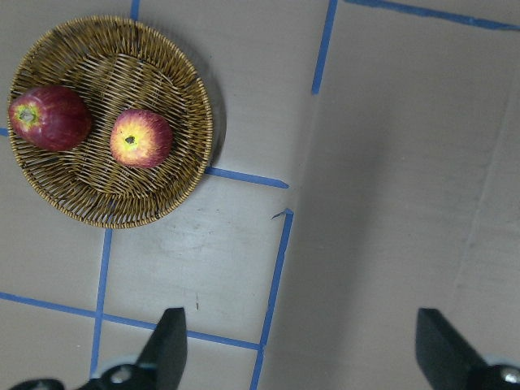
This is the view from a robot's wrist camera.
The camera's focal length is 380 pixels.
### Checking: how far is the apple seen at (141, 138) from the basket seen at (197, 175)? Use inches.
3.0 in

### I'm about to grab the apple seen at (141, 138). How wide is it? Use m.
0.067 m

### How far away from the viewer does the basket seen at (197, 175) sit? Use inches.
17.9 in

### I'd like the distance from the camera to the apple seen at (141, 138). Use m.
0.420 m

